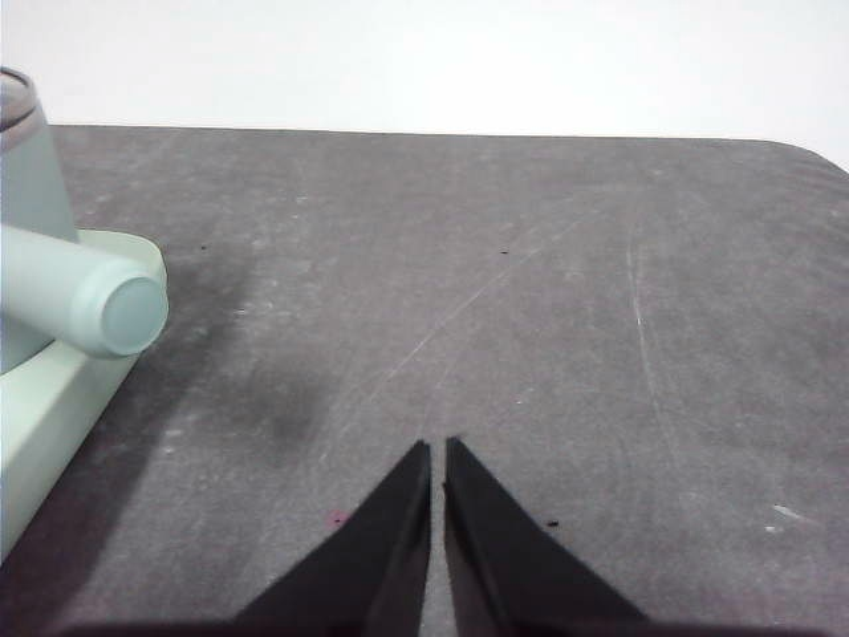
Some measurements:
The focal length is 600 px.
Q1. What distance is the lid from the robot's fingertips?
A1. 249 millimeters.

